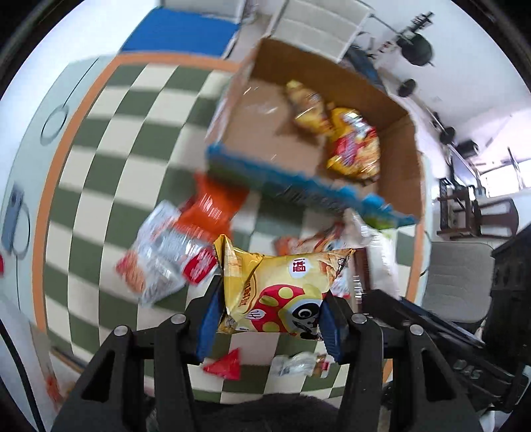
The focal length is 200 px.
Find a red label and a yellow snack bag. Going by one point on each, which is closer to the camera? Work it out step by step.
Red label: at (199, 266), depth ~ 29.2 cm
Yellow snack bag: at (275, 294), depth ~ 9.6 cm
Depths: 9.6 < 29.2
Closer: yellow snack bag
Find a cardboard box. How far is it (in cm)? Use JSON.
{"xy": [257, 147], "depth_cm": 32.3}
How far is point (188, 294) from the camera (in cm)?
29.3
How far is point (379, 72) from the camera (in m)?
1.474
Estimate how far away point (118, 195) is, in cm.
27.0
